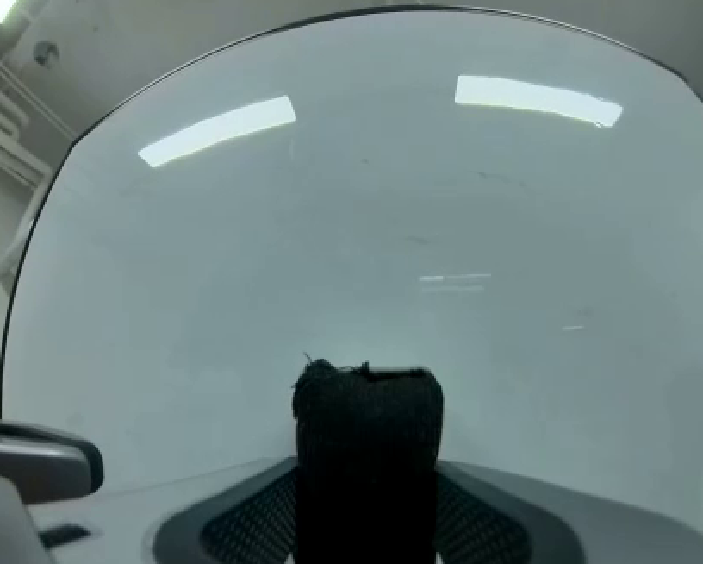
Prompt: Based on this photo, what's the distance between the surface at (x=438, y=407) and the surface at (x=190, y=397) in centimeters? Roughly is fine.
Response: 14 cm

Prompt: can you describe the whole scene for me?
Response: a big glossy whitish-grey surface with a curved dark edge takes up most of the view, reflecting two bright light strips near the top. at the bottom there's a black, frayed-looking block shape in the middle with dark mesh-like parts on either side, and a grey and black part sticks in from the left. beyond the edge you can see a dull grey background with some pipes on the left.

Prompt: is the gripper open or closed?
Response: can't tell, no clear pair of fingers is visible here.

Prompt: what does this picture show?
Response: a smooth, shiny pale grey surface with a curved edge fills most of the view, with a dark fuzzy-looking block shape at the bottom centre.

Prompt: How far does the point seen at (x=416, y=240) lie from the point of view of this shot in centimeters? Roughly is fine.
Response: 15 cm

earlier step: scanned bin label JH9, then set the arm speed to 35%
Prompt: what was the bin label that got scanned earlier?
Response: it was JH9

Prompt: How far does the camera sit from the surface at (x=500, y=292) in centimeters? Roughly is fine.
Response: 13 cm

